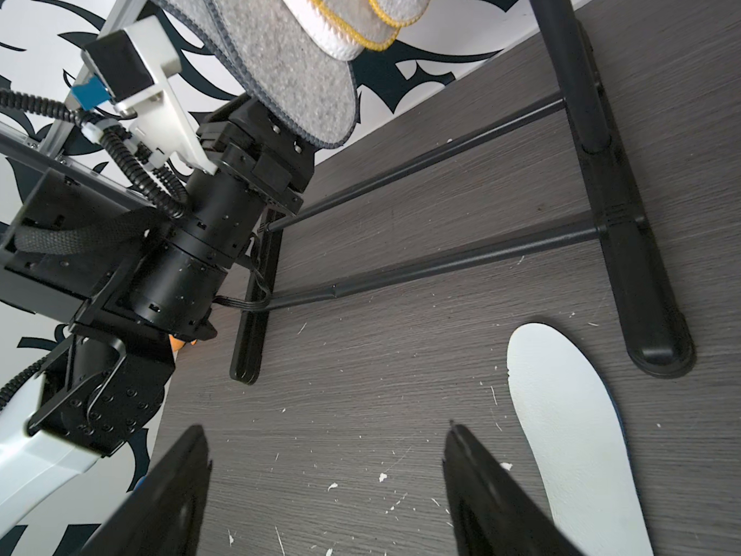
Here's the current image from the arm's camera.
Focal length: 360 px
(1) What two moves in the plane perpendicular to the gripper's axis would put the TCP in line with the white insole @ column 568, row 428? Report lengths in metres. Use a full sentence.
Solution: To line the gripper up with the white insole @ column 568, row 428 in its own frame, it should move 0.196 metres to the right and 0.183 metres down.
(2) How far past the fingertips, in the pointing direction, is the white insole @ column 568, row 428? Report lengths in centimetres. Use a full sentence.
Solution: In the gripper's forward direction, the gap from the tips to the white insole @ column 568, row 428 measures 14.3 centimetres.
